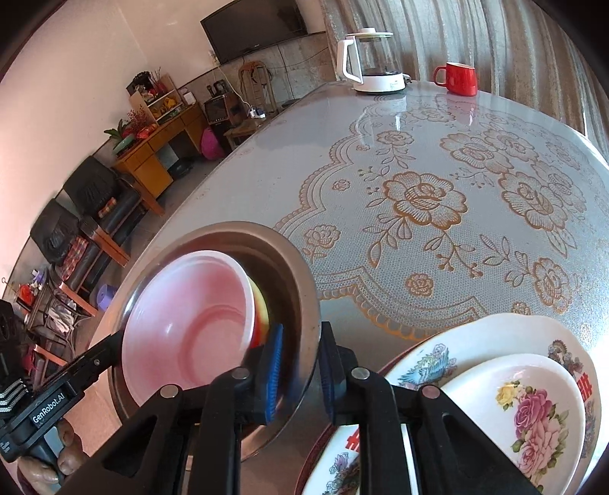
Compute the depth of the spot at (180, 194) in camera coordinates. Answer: About 2.24 metres
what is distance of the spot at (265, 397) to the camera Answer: About 0.07 metres
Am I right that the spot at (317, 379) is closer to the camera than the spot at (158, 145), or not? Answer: Yes
